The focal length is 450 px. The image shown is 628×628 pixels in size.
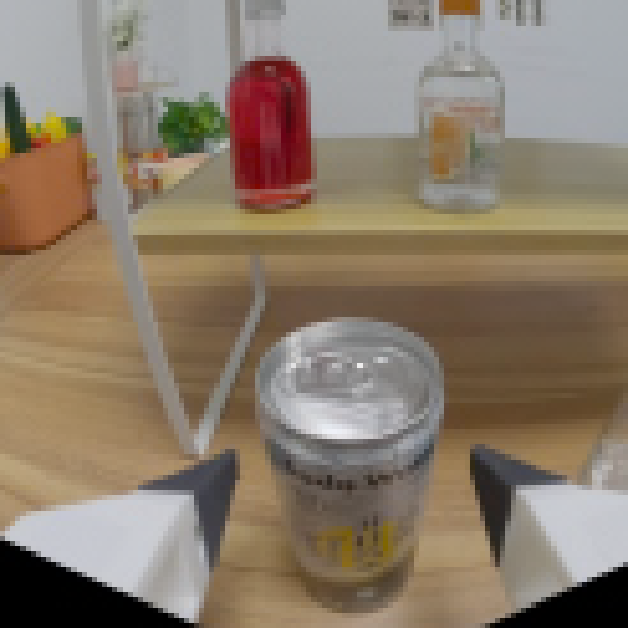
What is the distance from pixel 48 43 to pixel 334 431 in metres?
1.295

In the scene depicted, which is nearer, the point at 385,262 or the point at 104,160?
the point at 104,160

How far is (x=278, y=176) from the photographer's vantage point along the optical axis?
189 millimetres

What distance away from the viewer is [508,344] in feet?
1.149

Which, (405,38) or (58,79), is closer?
(58,79)

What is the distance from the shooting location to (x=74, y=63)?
3.340 ft

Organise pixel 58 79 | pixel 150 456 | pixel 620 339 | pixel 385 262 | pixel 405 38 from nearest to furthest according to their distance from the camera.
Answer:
pixel 150 456 → pixel 620 339 → pixel 385 262 → pixel 58 79 → pixel 405 38

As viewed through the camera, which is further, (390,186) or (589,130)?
(589,130)

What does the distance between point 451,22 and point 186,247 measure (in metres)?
0.149

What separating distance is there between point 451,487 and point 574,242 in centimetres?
16.0

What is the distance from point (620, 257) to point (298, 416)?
1.708 ft

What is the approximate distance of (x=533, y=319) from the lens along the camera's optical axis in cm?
37.5

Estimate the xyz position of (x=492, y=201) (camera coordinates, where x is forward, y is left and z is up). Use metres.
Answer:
(0.181, -0.079, 0.048)

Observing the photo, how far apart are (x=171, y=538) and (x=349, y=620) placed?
0.145m

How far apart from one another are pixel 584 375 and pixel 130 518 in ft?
1.091

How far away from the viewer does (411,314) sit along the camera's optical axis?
0.405m

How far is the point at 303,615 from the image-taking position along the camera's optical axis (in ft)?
0.607

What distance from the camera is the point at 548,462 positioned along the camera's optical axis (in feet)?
0.805

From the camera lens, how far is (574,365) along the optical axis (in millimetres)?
316

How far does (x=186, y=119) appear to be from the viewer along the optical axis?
4.067 feet

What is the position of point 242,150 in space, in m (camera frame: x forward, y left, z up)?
(0.184, 0.032, 0.070)

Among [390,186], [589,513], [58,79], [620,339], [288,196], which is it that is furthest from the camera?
[58,79]

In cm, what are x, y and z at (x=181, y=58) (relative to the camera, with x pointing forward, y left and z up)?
(169.3, 61.7, 111.1)
